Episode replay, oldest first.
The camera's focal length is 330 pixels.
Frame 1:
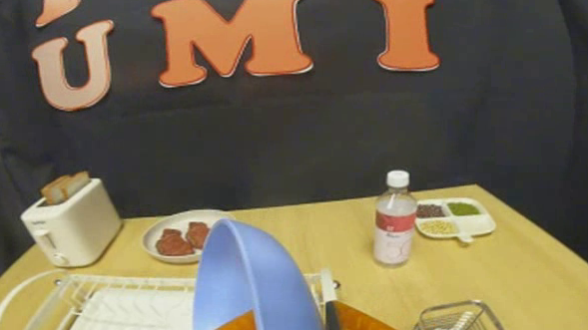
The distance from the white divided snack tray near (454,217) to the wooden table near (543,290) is 245 mm.
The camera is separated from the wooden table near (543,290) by 338 mm.
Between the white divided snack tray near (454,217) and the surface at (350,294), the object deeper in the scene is the white divided snack tray near (454,217).
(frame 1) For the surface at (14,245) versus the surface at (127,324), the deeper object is the surface at (14,245).
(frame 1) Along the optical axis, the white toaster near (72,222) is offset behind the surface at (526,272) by 114 mm.
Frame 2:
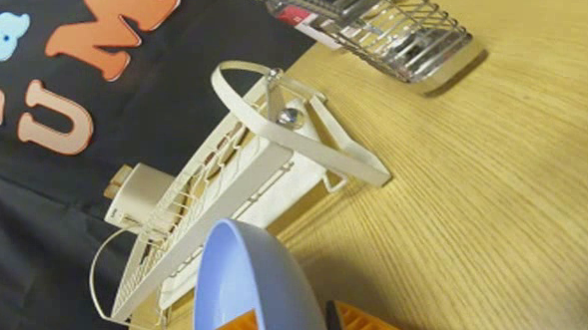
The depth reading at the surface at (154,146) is 891 mm.
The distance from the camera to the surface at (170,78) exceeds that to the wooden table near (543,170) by 648 mm.
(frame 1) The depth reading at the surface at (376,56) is 649 mm.
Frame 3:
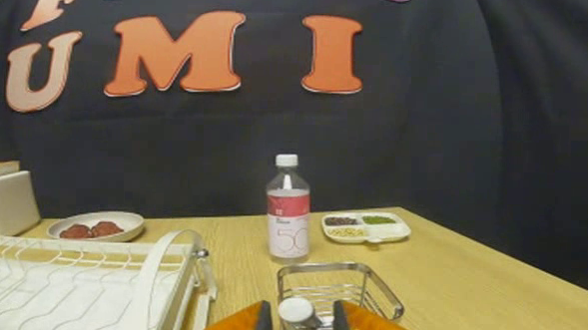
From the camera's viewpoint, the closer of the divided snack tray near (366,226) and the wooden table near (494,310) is the wooden table.
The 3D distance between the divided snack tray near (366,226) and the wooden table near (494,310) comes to 315 mm.
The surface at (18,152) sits 671 mm from the camera.
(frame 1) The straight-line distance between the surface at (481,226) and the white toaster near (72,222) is 757 mm.
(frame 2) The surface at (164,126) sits 854 mm from the camera.
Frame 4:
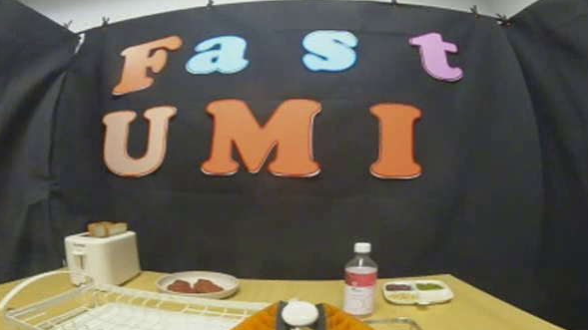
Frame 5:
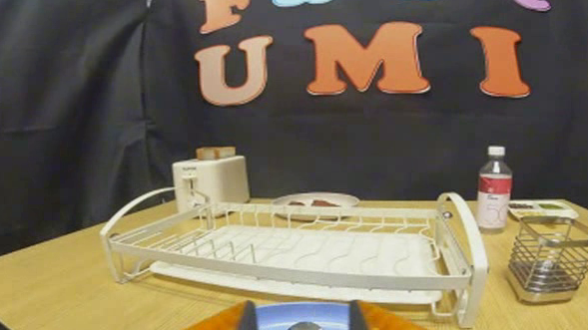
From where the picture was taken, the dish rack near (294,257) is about 441 mm away.
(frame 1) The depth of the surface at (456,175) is 740 mm.
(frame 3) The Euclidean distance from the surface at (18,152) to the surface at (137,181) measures 411 mm.
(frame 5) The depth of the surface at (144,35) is 1123 mm.
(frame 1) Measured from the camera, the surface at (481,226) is 514 mm away.
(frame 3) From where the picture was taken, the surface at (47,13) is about 645 mm away.
